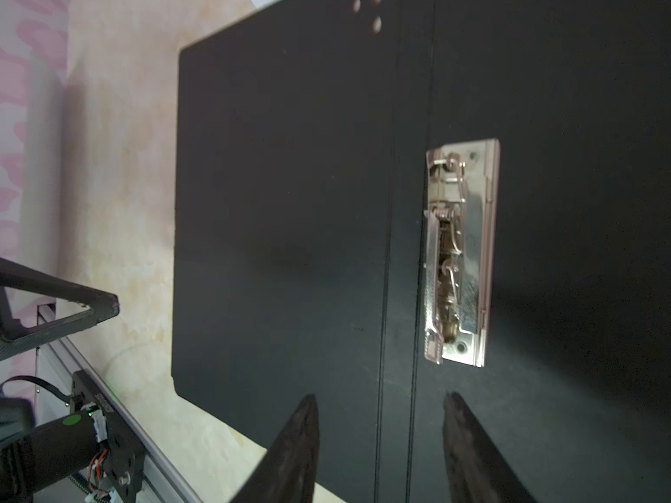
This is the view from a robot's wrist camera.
**Question:** Relative to my gripper, is the metal clip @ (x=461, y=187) on the left or the right? Format: JSON
**Answer:** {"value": "right"}

**Question:** In the end effector's frame, where vertically is the metal clip compared with the gripper's line of pointing, in millimetres? Format: JSON Use signs: + is down.
**Answer:** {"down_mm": -46}

**Question:** How far forward, along the gripper's axis, is the metal clip from the tips of the jaws, in millimetres? Format: JSON
**Answer:** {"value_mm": 76}

